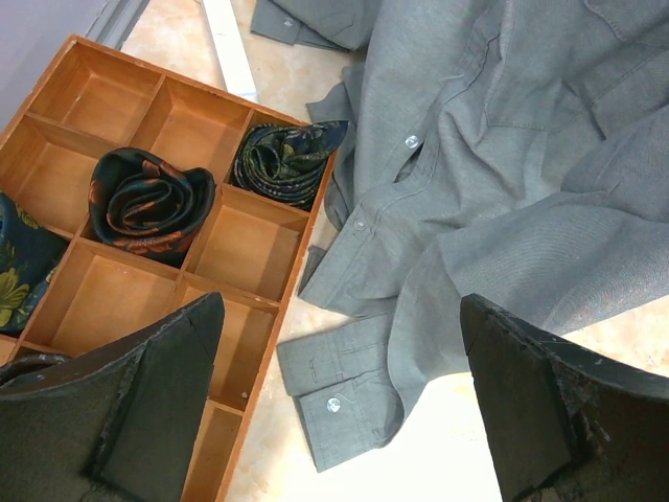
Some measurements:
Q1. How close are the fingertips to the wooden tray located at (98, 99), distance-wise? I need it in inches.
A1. 14.9 inches

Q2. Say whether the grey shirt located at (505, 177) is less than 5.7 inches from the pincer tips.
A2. No

